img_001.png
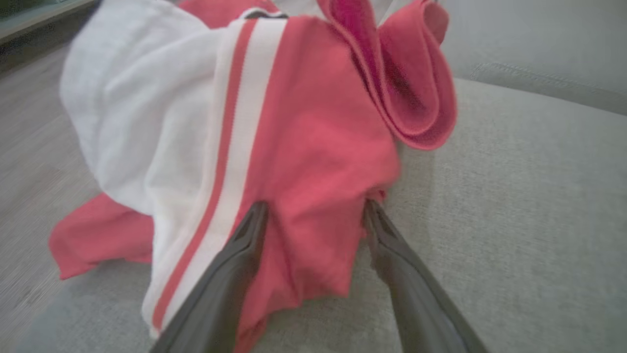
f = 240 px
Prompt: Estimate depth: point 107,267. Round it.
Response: 15 cm.

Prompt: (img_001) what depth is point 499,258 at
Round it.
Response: 13 cm.

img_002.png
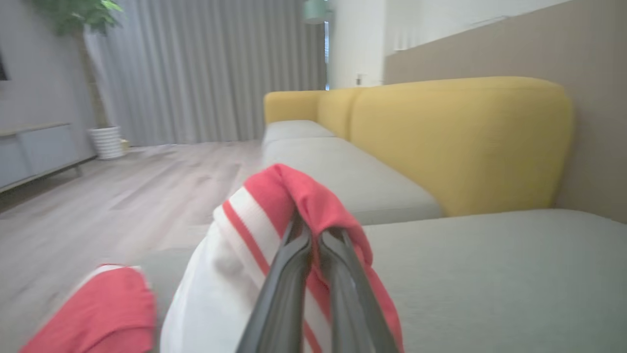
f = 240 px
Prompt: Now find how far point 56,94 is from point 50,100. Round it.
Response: 11 cm.

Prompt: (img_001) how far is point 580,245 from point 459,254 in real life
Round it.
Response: 7 cm.

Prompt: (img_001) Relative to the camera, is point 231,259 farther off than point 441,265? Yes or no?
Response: No.

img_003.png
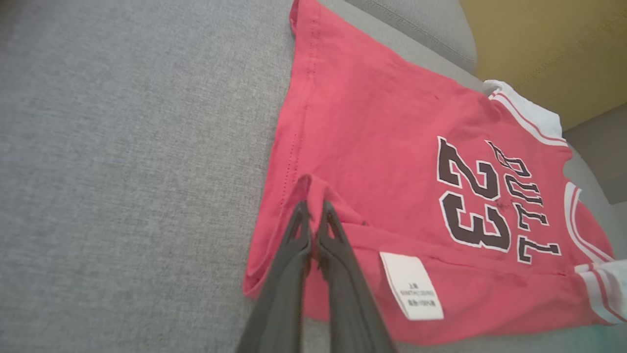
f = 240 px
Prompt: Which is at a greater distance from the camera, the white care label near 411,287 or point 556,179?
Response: Point 556,179.

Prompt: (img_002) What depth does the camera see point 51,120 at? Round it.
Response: 225 cm.

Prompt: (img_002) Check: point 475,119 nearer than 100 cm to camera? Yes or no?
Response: Yes.

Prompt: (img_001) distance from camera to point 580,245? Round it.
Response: 13 cm.

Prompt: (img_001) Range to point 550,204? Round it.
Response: 14 cm.

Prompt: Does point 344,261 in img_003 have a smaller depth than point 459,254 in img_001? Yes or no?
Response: Yes.

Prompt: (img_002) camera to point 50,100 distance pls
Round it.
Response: 224 cm.

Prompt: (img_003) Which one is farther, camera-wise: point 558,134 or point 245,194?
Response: Point 558,134.

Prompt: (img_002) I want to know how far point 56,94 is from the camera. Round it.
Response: 232 cm.

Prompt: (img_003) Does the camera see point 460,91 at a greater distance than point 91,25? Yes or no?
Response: Yes.

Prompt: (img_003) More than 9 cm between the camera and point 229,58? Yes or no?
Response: Yes.

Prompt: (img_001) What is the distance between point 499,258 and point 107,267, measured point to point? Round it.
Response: 23 cm.

